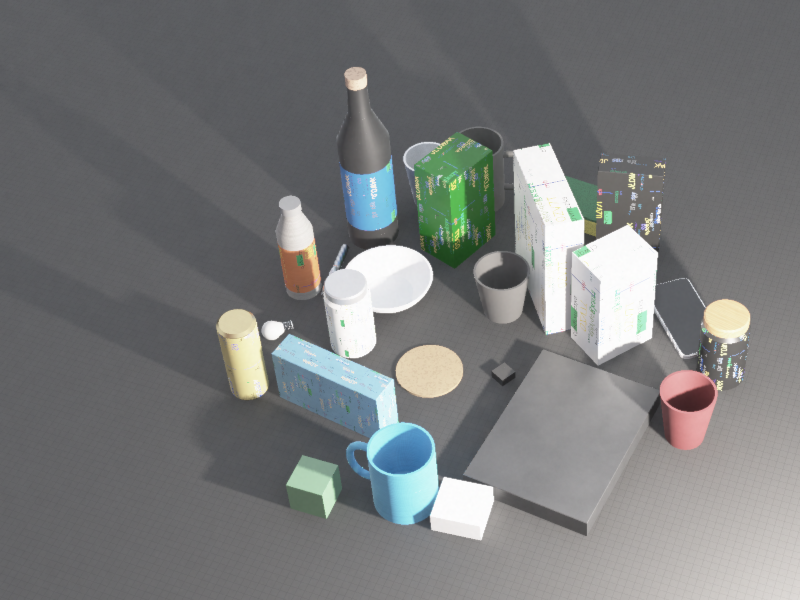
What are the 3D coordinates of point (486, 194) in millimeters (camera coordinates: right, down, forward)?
(125, -153, 2182)

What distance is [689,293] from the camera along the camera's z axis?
7.006ft

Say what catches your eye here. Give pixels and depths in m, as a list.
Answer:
- box (613, 294): 1.979 m
- mug (400, 458): 1.939 m

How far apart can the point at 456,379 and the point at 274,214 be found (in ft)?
1.471

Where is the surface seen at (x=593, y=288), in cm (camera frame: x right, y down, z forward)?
(25.4, -1.5, 197.4)

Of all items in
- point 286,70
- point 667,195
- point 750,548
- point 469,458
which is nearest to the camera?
point 750,548

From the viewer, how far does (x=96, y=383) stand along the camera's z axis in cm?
210.9

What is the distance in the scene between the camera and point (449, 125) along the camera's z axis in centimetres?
244.3

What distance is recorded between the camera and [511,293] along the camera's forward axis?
207.6 centimetres

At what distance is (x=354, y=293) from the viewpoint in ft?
6.637

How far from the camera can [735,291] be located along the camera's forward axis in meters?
2.143

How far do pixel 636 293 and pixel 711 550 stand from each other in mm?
360

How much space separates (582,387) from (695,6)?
91.8 cm

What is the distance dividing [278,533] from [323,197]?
630 millimetres

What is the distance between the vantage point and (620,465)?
6.285ft

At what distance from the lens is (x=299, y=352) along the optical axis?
2.000 metres

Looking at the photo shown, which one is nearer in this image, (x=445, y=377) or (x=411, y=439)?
(x=411, y=439)

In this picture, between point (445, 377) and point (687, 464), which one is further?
point (445, 377)
